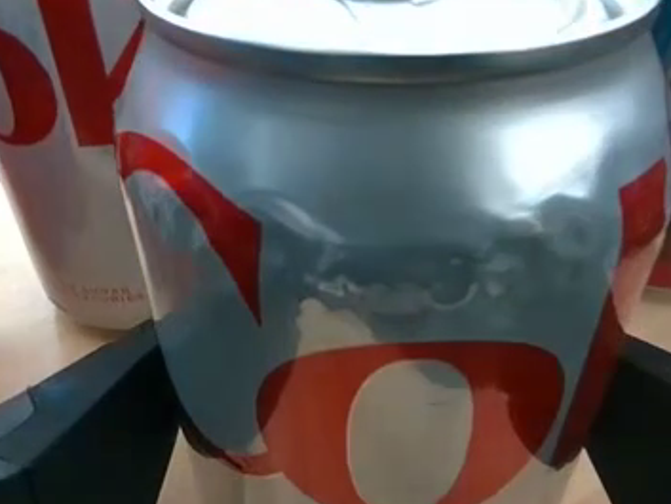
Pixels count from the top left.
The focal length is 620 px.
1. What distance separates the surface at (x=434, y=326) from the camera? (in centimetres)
The depth is 6.4cm.
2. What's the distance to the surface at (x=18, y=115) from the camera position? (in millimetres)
133mm or so.
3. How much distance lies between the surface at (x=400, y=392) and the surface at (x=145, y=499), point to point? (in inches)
Around 1.7in, point to point.
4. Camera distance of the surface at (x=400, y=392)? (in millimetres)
69mm from the camera.
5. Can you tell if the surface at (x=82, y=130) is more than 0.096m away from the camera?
Yep
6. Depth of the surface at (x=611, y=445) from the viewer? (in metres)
0.093m, roughly.
